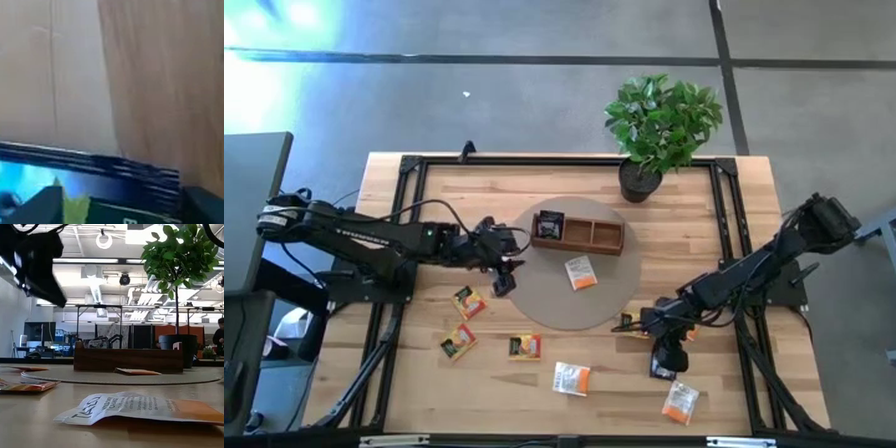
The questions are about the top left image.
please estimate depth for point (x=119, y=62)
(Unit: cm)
Maybe 11.4 cm.
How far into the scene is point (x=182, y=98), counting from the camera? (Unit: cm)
Around 10.9 cm.
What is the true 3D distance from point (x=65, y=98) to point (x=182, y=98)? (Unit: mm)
They're about 31 mm apart.
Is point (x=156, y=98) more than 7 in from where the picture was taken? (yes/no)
No
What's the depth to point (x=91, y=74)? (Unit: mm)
The depth is 118 mm.
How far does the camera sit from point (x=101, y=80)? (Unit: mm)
117 mm from the camera.
